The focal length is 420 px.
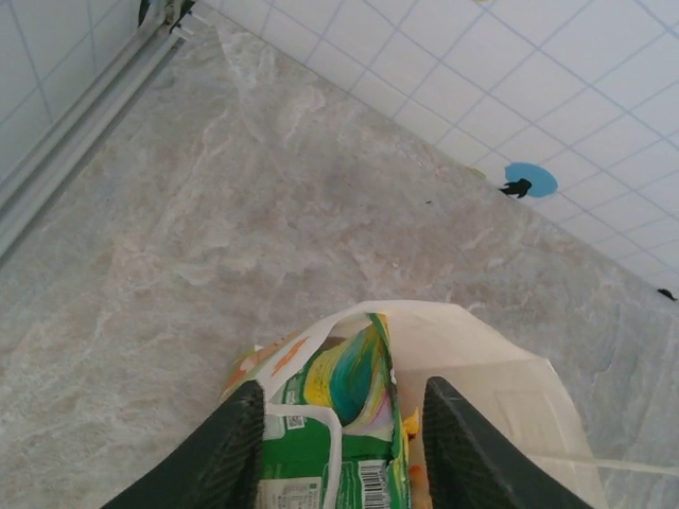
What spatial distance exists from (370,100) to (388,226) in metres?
0.204

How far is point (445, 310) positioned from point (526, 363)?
63 mm

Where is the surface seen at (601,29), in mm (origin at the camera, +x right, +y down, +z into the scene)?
(279, -242, 437)

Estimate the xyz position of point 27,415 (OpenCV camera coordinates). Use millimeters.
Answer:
(-252, 128, 333)

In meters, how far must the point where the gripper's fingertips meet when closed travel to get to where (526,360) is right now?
0.173

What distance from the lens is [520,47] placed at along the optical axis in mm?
480

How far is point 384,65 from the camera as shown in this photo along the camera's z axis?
0.555 m

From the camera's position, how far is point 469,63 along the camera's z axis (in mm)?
515

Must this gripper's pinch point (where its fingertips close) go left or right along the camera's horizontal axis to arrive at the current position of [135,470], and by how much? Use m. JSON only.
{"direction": "left", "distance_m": 0.174}

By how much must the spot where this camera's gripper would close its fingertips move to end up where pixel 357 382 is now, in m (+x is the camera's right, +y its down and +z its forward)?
(0.009, 0.038, 0.138)

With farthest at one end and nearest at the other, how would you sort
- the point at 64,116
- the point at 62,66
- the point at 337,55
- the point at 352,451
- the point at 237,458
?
the point at 337,55 → the point at 64,116 → the point at 62,66 → the point at 352,451 → the point at 237,458

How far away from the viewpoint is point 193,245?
431 millimetres

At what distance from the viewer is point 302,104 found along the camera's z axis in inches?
21.57

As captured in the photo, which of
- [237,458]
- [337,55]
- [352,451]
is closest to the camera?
[237,458]

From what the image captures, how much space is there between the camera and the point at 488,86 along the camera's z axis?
534 millimetres

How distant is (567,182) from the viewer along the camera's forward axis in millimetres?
627

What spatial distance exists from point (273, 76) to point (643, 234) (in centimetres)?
62.7

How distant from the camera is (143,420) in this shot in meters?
0.363

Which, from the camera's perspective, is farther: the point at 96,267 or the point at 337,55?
the point at 337,55

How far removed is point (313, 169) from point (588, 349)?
48.5 centimetres

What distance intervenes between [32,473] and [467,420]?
1.278ft

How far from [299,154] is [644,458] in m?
0.648

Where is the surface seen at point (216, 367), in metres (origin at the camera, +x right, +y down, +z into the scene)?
(-0.118, 0.107, 0.402)

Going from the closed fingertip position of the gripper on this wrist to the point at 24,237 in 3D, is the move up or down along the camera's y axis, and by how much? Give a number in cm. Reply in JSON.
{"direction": "up", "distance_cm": 5.1}

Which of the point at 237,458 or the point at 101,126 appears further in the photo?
the point at 101,126

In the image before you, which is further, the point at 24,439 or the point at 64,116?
the point at 64,116

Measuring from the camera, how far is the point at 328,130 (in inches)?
21.68
